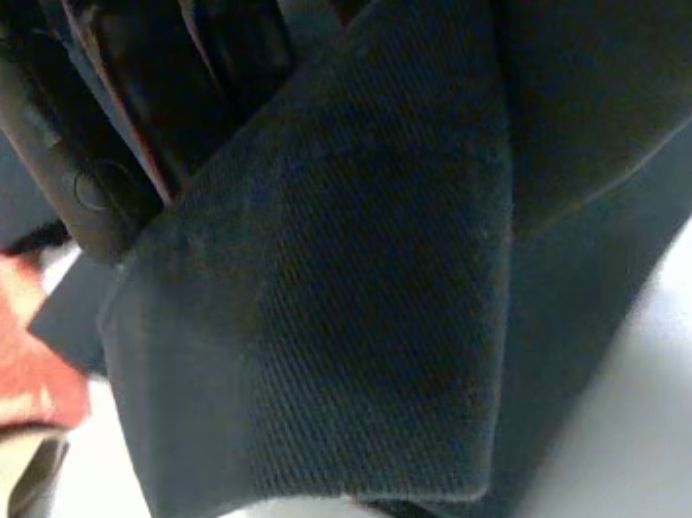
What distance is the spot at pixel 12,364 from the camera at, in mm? 253 mm.
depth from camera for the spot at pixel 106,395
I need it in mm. 236 mm.
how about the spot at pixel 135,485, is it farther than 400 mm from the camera No.
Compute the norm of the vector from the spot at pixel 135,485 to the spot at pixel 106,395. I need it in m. 0.036 m.
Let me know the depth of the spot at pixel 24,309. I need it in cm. 28.9 cm.
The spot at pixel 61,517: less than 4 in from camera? No.
